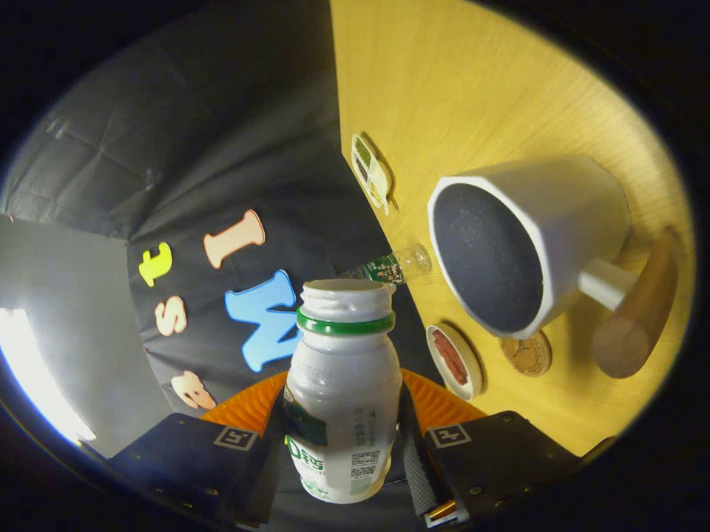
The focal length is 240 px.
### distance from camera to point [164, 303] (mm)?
About 886 mm

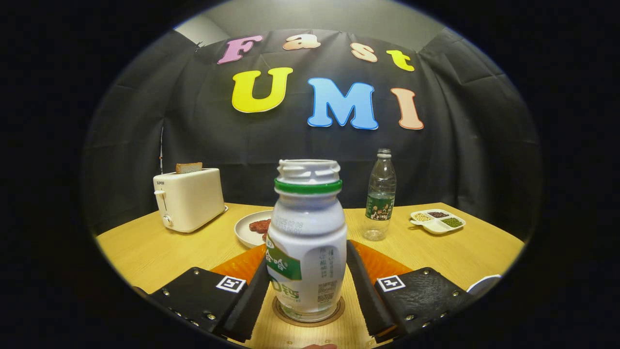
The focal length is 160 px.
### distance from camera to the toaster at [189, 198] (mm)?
About 272 mm

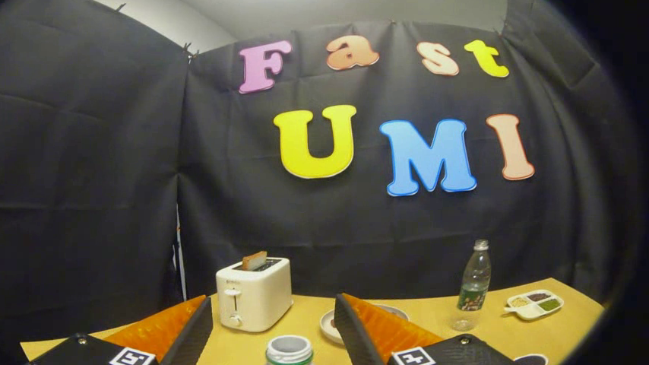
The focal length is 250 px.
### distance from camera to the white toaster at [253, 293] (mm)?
About 404 mm

